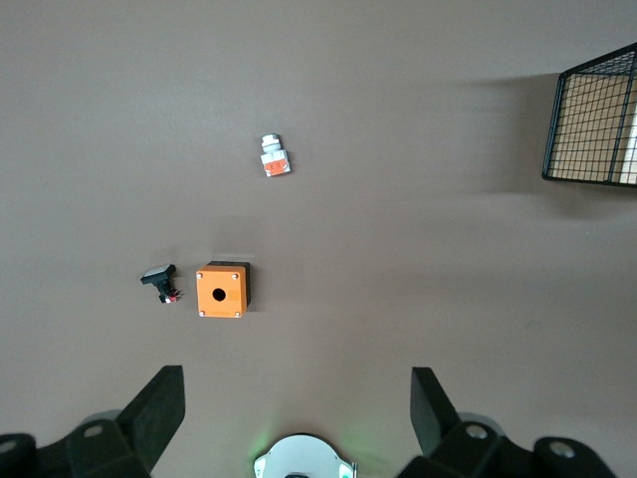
Query: Let me know the depth of the spot at pixel <496, 258>. Use m. Reply in plain English.
Result: Somewhere near 0.636 meters.
Query: In three-dimensional space, how far apart are the spot at pixel <137, 121> and the spot at pixel <135, 27>? Use m. Reply in plain English.
Result: My estimate is 0.141 meters.
Query: What is the depth value of the spot at pixel <372, 423>? Use m. Reply in plain English.
Result: It's roughly 0.719 meters from the lens.
Query: Is the separation between the spot at pixel <135, 27> and the camera under 0.4 meters? Answer yes or no.
Result: no
Query: I want the one farther from the camera, the spot at pixel <114, 326> or the spot at pixel <272, 33>. Reply in plain English.
Result: That's the spot at pixel <114, 326>.
Query: Quick one: depth of the spot at pixel <268, 254>? Use m. Reply in plain English.
Result: I'd estimate 0.660 meters.
Query: How far off is the spot at pixel <137, 121> from whoever took this picture? Use m. Reply in plain English.
Result: It's roughly 0.625 meters from the lens.
Query: What's the distance between the spot at pixel <372, 423> and the spot at pixel <272, 33>? Use m. Reply in plain English.
Result: Estimated: 0.692 meters.
